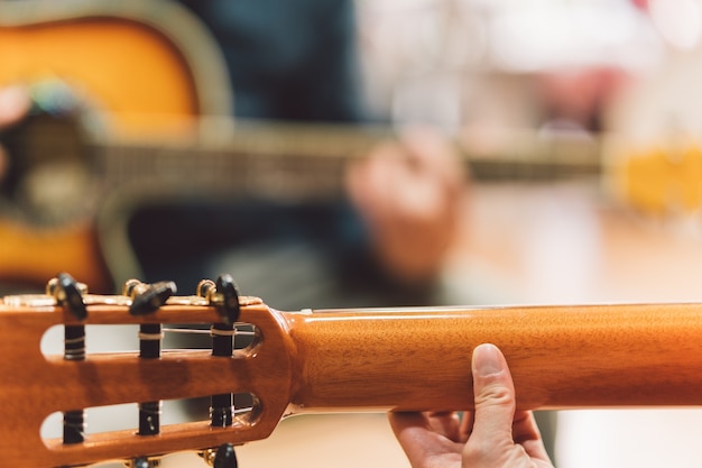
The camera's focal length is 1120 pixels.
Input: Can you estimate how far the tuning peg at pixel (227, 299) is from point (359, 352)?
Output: About 88 millimeters.
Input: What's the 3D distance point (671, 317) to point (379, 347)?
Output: About 172 millimeters.
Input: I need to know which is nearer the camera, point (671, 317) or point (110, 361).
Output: Point (110, 361).
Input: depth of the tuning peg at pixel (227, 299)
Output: About 572 millimeters.
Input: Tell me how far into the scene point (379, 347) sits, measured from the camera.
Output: About 620 millimeters.
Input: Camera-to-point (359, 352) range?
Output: About 617 millimeters.
